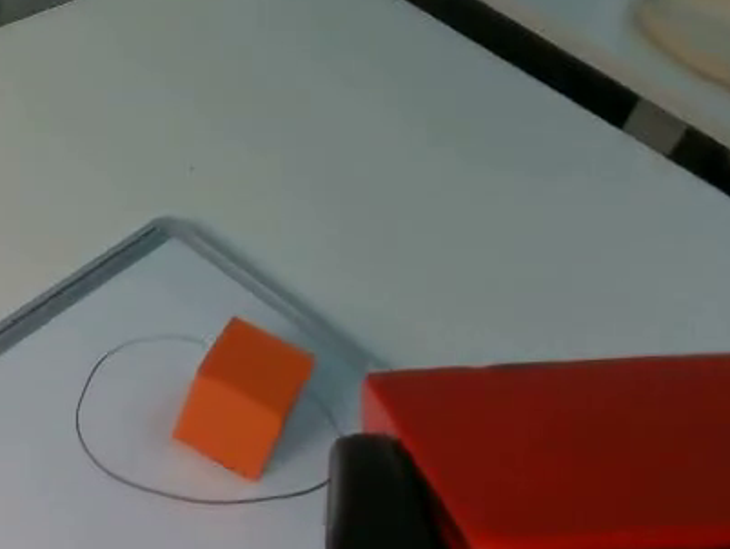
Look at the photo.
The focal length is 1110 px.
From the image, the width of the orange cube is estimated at 4.8cm.
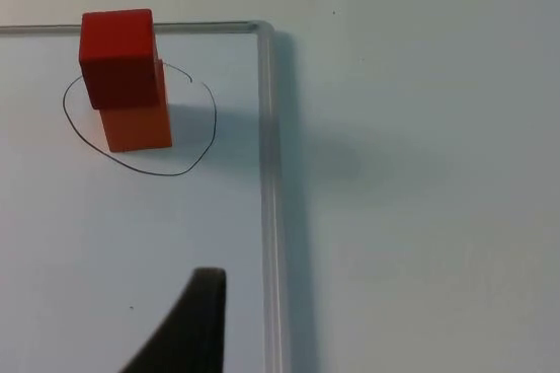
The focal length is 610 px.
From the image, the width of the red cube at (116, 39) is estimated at 4.9cm.
